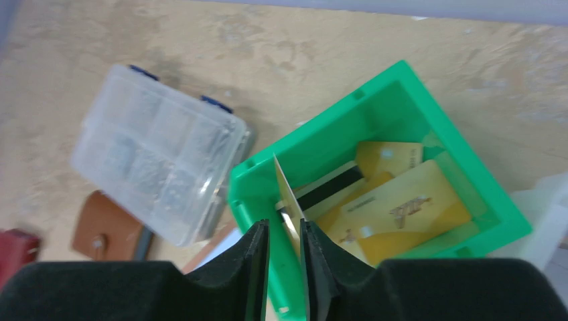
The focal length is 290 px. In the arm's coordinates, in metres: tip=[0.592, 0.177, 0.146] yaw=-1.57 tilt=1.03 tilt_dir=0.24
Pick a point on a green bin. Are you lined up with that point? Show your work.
Green bin: at (321, 123)
Going straight down, the gripper lands at: (333, 215)
Offset right in the picture ≈ 0.009 m (measured parallel to the ground, though from here the point appears left of the landing spot)
Offset up in the picture ≈ 0.060 m
Picture right, in the arm's axes = (cos(yaw), sin(yaw)) = (cos(-1.57), sin(-1.57)) = (0.001, -1.000)
Picture up, in the arm's axes = (-sin(yaw), cos(yaw)) = (1.000, 0.001)
Move = offset right × picture right + offset up × picture up = 0.009 × (0.001, -1.000) + 0.060 × (1.000, 0.001) = (0.060, -0.009) m
Target = tip + move = (0.592, 0.177) + (0.060, -0.009) = (0.652, 0.168) m
Distance to move = √(0.060² + (-0.009)²) = 0.061 m
Lined up (within 0.02 m)? 0.061 ≥ 0.02, so no
